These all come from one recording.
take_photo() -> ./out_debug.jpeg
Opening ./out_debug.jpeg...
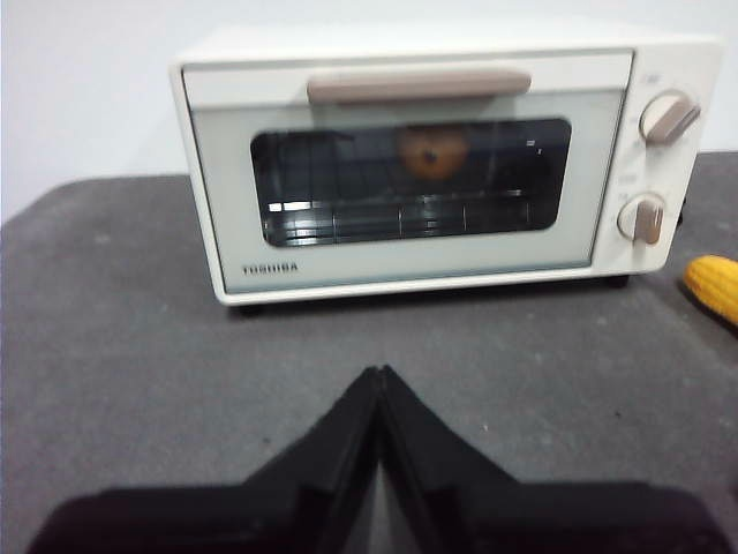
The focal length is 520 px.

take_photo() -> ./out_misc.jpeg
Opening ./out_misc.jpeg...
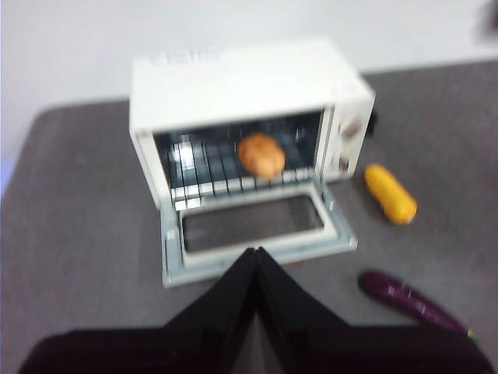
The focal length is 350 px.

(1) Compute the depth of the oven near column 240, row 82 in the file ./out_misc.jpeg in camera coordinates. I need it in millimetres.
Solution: 551 mm
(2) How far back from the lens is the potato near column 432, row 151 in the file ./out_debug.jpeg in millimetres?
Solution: 362 mm
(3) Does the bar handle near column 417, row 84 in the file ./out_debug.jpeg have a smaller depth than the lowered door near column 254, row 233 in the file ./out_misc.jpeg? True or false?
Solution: true
